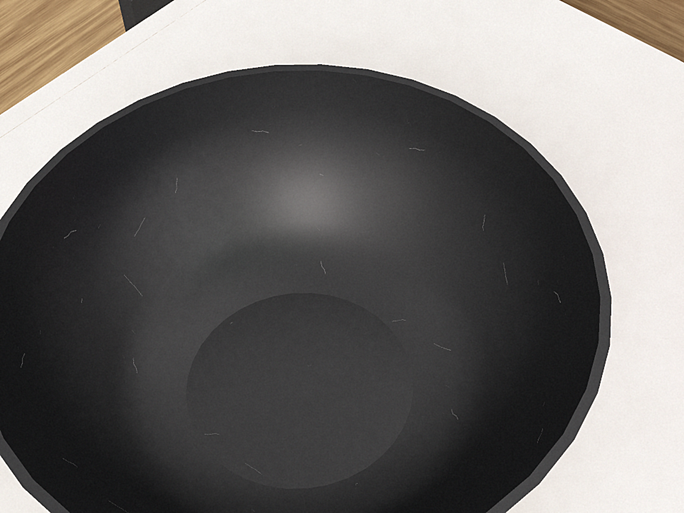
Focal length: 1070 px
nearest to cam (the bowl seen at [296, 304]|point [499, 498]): Point [499, 498]
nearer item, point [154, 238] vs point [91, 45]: Point [154, 238]
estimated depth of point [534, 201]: 32.5 cm
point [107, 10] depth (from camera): 117.9 cm
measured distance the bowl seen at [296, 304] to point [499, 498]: 11.3 cm
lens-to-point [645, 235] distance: 37.9 cm
